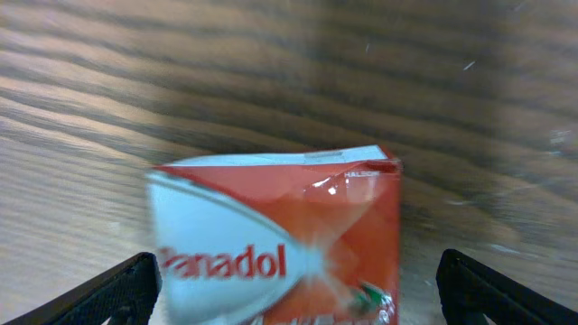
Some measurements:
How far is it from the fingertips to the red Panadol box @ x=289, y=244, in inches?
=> 0.9 inches
